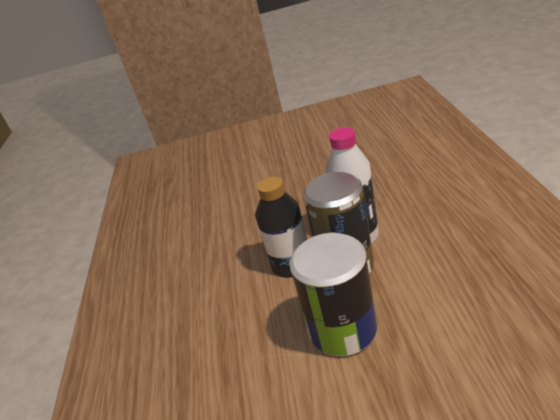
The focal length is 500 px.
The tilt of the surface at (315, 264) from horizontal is 0°.
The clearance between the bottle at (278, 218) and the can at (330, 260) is 7 cm.
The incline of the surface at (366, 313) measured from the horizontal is 90°.
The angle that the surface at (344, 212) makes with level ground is 90°.
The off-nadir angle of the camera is 55°.
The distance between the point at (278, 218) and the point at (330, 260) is 12 cm.
